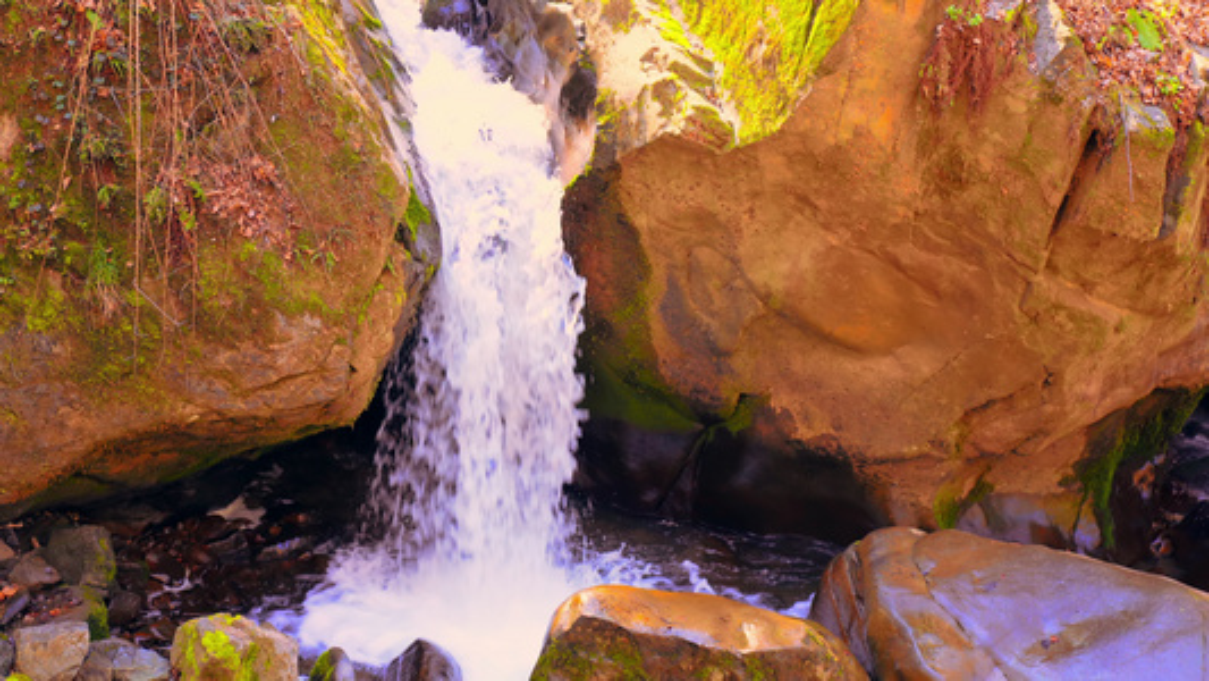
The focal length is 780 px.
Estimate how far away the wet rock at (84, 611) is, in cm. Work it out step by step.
Opposite edges: (91, 587), (92, 639)
True span ≈ 27.1 cm
Apparent span = sqrt((92 - 91)^2 + (639 - 587)^2) = 52 px
Depth = focal length * true span / apparent span = 780 * 27.1 / 52 = 406.5 cm
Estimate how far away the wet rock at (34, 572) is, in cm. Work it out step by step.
Opposite edges: (7, 575), (60, 575)
True span ≈ 27.3 cm
Apparent span = 60 - 7 = 53 px
Depth = focal length * true span / apparent span = 780 * 27.3 / 53 = 401.8 cm
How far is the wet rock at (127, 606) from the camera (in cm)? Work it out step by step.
Opposite edges: (124, 590), (124, 626)
True span ≈ 20.3 cm
Apparent span = 626 - 590 = 36 px
Depth = focal length * true span / apparent span = 780 * 20.3 / 36 = 439.8 cm
